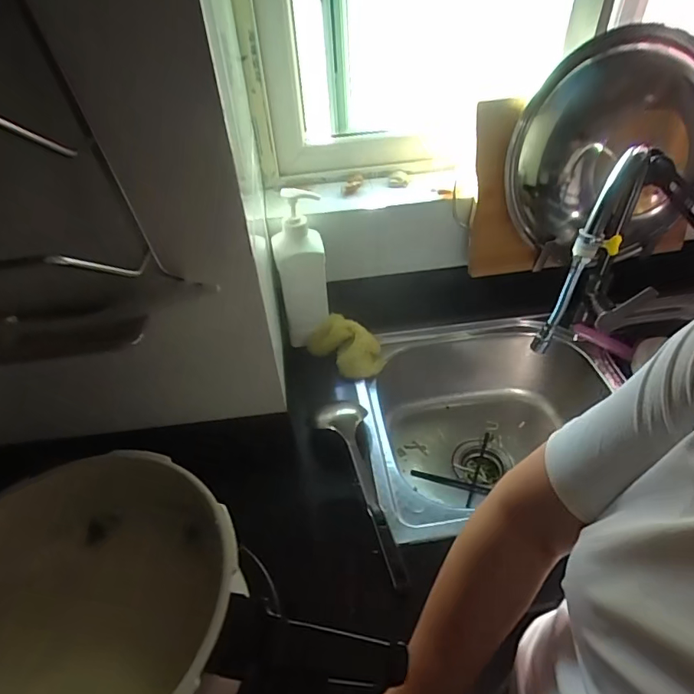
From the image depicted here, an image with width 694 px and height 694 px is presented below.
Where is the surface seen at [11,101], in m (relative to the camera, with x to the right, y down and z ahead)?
(-0.253, -0.185, 0.368)

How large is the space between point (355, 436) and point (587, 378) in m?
0.519

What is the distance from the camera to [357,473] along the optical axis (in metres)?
0.681

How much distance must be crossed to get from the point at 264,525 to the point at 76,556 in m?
0.215

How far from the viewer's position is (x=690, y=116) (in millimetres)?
754

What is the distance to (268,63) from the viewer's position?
0.720 meters

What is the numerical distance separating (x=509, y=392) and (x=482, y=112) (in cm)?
57.1

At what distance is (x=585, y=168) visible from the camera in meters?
0.779

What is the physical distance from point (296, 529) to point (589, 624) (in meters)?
0.400

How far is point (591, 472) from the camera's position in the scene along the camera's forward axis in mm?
330

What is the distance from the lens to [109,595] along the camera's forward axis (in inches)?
18.20

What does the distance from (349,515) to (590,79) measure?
27.42 inches

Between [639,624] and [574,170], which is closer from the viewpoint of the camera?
[639,624]

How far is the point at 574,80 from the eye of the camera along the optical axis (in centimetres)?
68.3

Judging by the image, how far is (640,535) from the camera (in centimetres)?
26.9

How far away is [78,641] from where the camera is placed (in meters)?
0.437

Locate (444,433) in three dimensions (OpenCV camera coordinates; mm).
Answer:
(198, 175, 991)

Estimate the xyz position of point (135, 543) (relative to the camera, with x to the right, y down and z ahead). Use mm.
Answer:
(-210, 195, 486)

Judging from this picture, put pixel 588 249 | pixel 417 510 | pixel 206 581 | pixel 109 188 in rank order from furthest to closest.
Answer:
pixel 417 510 → pixel 588 249 → pixel 206 581 → pixel 109 188

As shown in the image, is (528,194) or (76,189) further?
(528,194)

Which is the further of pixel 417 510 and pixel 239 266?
pixel 417 510

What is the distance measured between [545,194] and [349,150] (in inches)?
13.31

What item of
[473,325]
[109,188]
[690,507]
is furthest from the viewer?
[473,325]
